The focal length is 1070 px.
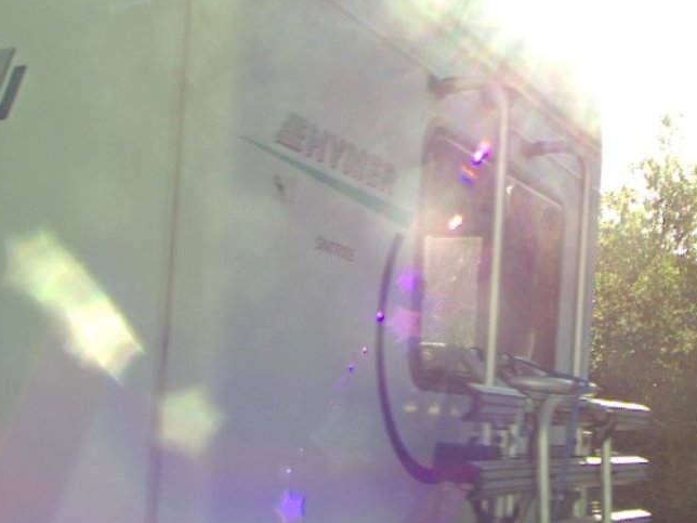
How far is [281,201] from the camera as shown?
197cm

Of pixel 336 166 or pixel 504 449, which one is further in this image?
pixel 504 449

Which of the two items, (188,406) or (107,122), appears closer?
(188,406)

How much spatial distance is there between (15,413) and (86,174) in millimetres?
463

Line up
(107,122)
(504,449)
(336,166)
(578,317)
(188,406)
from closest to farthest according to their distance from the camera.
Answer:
(188,406)
(107,122)
(336,166)
(504,449)
(578,317)

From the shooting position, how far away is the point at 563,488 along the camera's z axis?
2.43 metres

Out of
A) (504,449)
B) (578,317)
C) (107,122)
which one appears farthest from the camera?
(578,317)

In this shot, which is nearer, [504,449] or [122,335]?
[122,335]

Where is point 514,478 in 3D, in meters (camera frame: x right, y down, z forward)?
(0.37, 0.47, 2.36)

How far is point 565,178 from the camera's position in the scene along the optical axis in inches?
132

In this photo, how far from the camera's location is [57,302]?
2055 mm

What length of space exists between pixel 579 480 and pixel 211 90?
4.43 feet

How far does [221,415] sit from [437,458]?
90cm

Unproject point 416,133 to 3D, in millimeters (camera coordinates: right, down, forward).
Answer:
(149, -267, 2460)

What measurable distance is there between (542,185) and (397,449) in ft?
3.51

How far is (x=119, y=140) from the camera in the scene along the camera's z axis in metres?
2.02

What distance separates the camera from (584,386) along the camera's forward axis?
292 centimetres

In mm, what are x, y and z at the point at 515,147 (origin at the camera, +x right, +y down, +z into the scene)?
(394, -250, 2608)

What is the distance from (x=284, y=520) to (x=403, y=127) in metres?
0.91

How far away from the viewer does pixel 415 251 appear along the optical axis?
2.47 metres

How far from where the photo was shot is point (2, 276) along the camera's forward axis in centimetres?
212

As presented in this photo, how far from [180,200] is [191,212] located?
0.03 meters

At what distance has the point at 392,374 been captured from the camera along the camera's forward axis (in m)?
2.41
